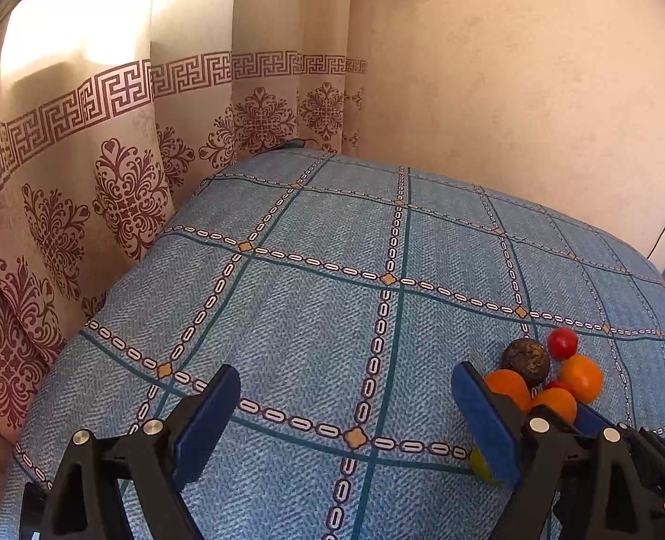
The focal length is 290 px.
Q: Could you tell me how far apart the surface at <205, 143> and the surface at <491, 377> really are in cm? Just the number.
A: 41.8
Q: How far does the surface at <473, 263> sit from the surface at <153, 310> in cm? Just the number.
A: 28.6
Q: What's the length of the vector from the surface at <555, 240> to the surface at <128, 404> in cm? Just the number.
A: 50.0
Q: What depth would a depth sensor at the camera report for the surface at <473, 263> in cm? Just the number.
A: 25.7
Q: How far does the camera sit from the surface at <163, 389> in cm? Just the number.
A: 14.6
